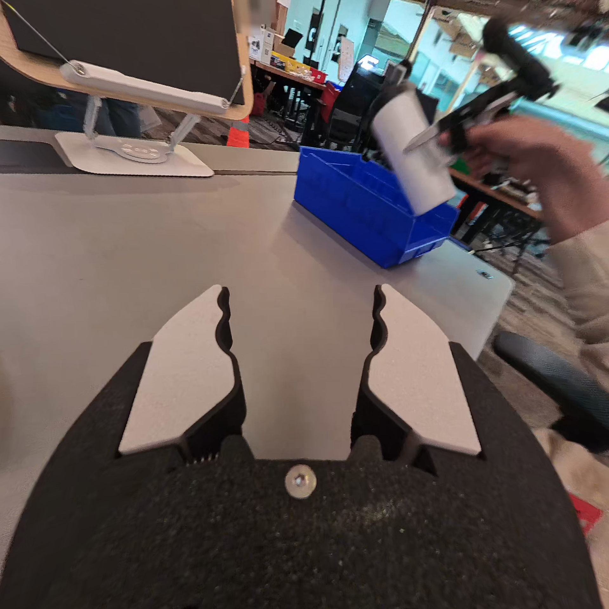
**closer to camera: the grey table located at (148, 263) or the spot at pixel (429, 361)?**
spot at pixel (429, 361)

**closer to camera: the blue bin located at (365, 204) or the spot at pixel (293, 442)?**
spot at pixel (293, 442)

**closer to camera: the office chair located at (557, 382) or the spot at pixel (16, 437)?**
spot at pixel (16, 437)

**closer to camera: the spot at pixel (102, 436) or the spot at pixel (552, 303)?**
spot at pixel (102, 436)

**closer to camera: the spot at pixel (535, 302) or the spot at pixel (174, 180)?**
spot at pixel (174, 180)

